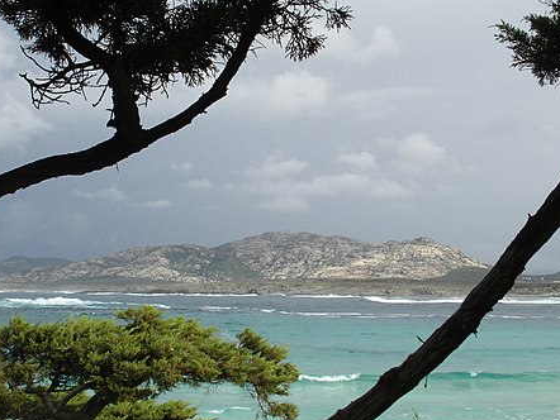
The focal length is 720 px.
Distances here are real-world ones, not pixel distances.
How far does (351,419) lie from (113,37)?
162 cm

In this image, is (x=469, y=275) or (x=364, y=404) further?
(x=469, y=275)

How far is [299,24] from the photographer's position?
290 centimetres

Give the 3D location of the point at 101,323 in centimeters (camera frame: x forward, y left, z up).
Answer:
(587, 147, -93)

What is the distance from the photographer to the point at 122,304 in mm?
47597

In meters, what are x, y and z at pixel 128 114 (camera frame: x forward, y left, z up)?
(2.39, 0.51, 0.32)

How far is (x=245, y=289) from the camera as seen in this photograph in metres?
74.0

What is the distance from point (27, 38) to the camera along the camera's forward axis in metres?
3.09

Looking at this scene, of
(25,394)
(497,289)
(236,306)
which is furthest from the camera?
(236,306)

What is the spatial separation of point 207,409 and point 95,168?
39.3 feet

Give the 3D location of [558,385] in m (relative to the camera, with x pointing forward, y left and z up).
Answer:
(17.67, -6.72, -4.25)

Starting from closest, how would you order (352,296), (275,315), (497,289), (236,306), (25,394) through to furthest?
(497,289)
(25,394)
(275,315)
(236,306)
(352,296)

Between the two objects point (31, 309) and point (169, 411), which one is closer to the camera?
point (169, 411)

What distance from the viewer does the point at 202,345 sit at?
19.0 feet

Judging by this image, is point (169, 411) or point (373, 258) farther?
point (373, 258)

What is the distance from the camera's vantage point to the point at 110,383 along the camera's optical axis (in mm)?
5318

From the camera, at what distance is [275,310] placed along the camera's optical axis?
4543 centimetres

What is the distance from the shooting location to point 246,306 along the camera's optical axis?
49035 mm

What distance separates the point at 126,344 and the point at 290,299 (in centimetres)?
5836

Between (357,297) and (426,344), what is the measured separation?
6520 cm

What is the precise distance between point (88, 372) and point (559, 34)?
4.20 m

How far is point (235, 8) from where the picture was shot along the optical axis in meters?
2.63

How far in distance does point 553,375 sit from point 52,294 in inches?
2177
